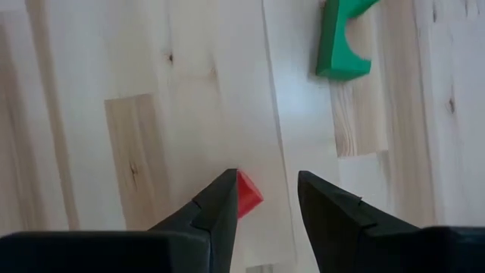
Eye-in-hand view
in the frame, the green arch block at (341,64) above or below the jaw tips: Above
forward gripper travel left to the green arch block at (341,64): 7.8 centimeters
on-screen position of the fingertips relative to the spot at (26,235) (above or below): Above
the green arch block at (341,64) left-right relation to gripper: Right
